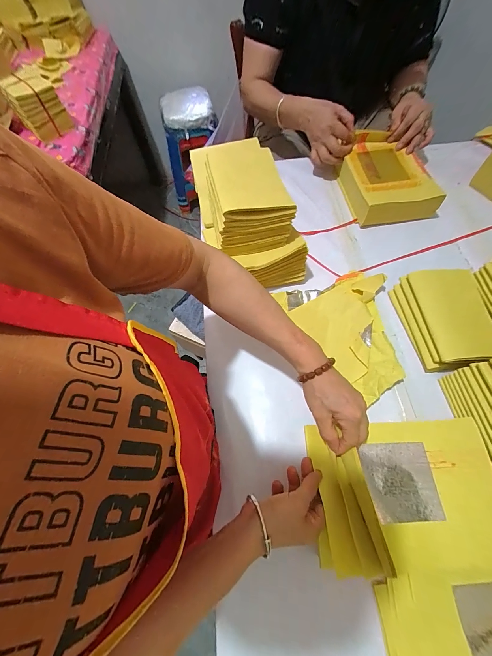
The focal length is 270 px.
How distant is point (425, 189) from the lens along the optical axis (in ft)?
1.803

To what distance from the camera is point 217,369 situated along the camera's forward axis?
467 mm

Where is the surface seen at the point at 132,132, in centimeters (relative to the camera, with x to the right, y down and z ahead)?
(-65.7, -112.7, 153.0)

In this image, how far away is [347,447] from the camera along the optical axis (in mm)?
321

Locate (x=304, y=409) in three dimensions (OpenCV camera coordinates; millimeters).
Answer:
(95, 132, 428)

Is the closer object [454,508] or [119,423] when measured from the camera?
[119,423]

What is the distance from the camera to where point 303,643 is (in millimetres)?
316

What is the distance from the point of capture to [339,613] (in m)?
0.324

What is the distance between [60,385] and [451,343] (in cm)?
50.4

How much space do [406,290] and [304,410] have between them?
286 mm

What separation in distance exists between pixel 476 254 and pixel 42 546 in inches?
30.08

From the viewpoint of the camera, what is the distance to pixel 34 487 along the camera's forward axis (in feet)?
0.415

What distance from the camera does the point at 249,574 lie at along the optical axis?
0.349m

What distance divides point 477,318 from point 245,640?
54.2cm

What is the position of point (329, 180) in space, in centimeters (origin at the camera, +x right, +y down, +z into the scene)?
(20.6, -36.6, 65.6)

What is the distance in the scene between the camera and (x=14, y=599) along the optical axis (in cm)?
11.3

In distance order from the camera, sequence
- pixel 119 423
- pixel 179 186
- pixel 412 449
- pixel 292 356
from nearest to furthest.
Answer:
1. pixel 119 423
2. pixel 292 356
3. pixel 412 449
4. pixel 179 186

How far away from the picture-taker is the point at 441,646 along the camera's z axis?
0.303 metres

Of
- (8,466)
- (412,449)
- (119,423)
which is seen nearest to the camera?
(8,466)

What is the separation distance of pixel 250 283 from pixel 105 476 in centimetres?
23.6

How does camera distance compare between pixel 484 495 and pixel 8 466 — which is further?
pixel 484 495

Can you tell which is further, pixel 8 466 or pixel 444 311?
pixel 444 311

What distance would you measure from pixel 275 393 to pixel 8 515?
1.190 feet
